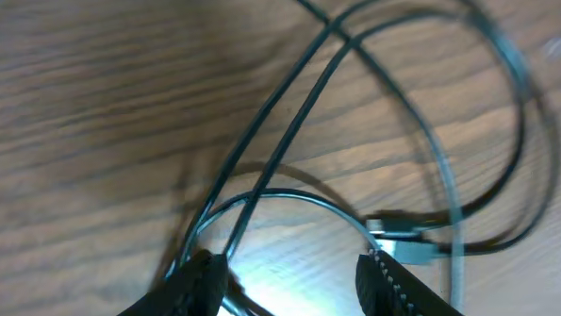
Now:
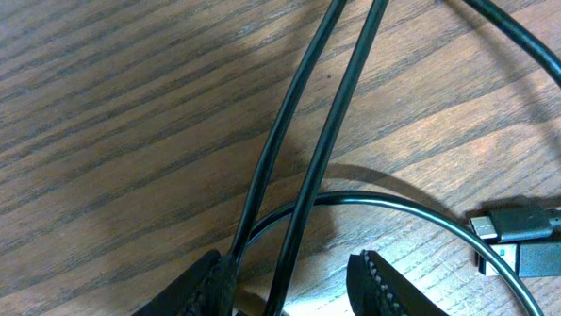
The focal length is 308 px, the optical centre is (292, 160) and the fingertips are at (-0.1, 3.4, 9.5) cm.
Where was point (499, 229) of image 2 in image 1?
[384, 228]
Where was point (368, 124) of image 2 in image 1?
[310, 146]
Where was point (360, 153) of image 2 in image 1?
[302, 164]
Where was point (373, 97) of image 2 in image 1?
[316, 129]
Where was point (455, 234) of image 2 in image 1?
[357, 229]
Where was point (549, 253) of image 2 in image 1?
[412, 248]
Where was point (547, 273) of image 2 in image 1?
[410, 261]
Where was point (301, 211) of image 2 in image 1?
[252, 203]
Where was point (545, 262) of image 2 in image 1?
[409, 254]
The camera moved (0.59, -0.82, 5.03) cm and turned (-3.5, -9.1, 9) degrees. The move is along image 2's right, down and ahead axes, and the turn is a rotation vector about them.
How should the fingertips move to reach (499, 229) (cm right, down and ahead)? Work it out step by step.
Match in image 1: (384, 228)
Lens distortion: small
Corrected for the turn = (384, 228) rotated by (3.5, 9.1, -9) degrees = (448, 192)
Disparity in x = 448 - 499 = -51 px
Pixels from centre = 448 - 292 = 156 px
Depth = (focal length * move right - pixels from centre * move ahead) / disparity = (308 * 0.59 - 156 * 5.03) / (-51) = (181.72 - 784.68) / (-51) = -602.96 / (-51) = 11.8 cm
Right of the camera = (x - centre x) * depth / focal length = (499 - 292) * 11.8 / 308 = 7.9 cm
Down from the camera = (y - centre y) * depth / focal length = (229 - 160) * 11.8 / 308 = 2.6 cm
Offset = (right, down, depth) - fingertips = (7.9, 2.6, 11.8) - (-0.1, 3.4, 9.5) = (8.0, -0.8, 2.3) cm
If I closed now, would that point be between the fingertips? no
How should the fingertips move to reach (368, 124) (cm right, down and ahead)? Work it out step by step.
Match in image 1: (310, 146)
Lens distortion: small
Corrected for the turn = (310, 146) rotated by (3.5, 9.1, -9) degrees = (356, 120)
Disparity in x = 356 - 368 = -12 px
Pixels from centre = 356 - 292 = 64 px
Depth = (focal length * move right - pixels from centre * move ahead) / disparity = (308 * 0.59 - 64 * 5.03) / (-12) = (181.72 - 321.92) / (-12) = -140.2 / (-12) = 11.7 cm
Right of the camera = (x - centre x) * depth / focal length = (368 - 292) * 11.7 / 308 = 2.9 cm
Down from the camera = (y - centre y) * depth / focal length = (124 - 160) * 11.7 / 308 = -1.4 cm
Offset = (right, down, depth) - fingertips = (2.9, -1.4, 11.7) - (-0.1, 3.4, 9.5) = (3.0, -4.8, 2.2) cm
If I closed now, would that point be between the fingertips? no
